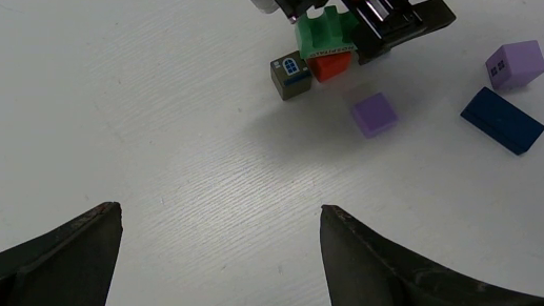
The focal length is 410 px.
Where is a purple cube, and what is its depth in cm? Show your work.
Position in the image: (516, 63)
Edge pixels: (508, 44), (522, 85)
Size in the image = sqrt((522 - 508)^2 + (85 - 44)^2) = 43 px
Real size: about 3.9 cm
Depth = focal length * real size / size in the image = 410 * 3.9 / 43 = 37.2 cm
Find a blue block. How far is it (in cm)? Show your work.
Position in the image: (512, 128)
Edge pixels: (472, 100), (533, 142)
Size in the image = sqrt((533 - 472)^2 + (142 - 100)^2) = 74 px
Real size: about 6.0 cm
Depth = focal length * real size / size in the image = 410 * 6.0 / 74 = 33.2 cm
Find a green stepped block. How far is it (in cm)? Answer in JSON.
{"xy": [323, 36], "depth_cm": 34.8}
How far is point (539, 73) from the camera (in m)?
0.347
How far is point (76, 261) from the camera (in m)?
0.109
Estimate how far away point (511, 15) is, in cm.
38.9
